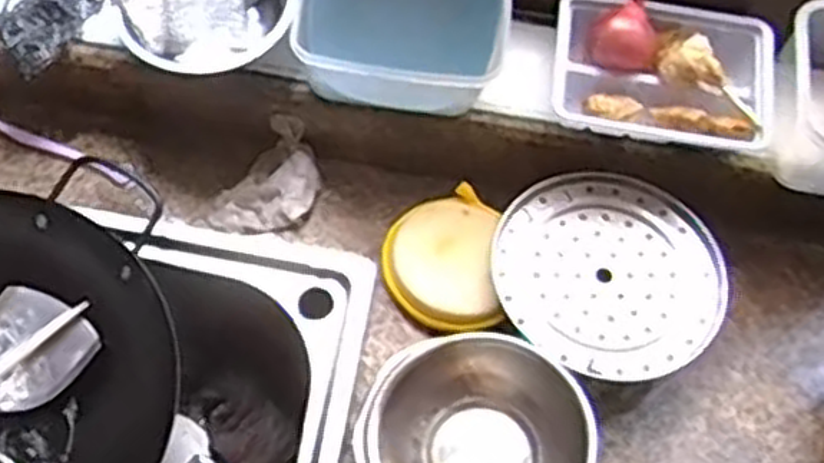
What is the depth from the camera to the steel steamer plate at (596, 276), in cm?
72.3
